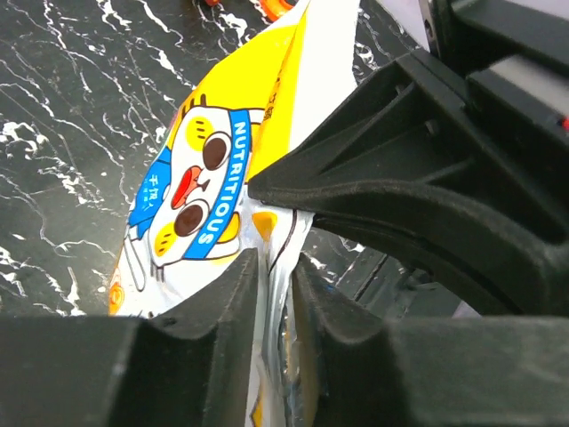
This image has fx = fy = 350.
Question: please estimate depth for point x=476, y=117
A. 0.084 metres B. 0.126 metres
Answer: A. 0.084 metres

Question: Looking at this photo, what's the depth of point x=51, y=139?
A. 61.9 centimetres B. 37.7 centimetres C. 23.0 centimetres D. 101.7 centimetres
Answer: B. 37.7 centimetres

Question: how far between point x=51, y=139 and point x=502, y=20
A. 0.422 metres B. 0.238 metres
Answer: A. 0.422 metres

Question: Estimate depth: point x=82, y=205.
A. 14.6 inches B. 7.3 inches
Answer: A. 14.6 inches

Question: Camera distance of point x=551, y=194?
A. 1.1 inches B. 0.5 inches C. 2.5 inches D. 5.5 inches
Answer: C. 2.5 inches

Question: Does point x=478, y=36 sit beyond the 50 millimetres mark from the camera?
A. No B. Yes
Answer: B. Yes

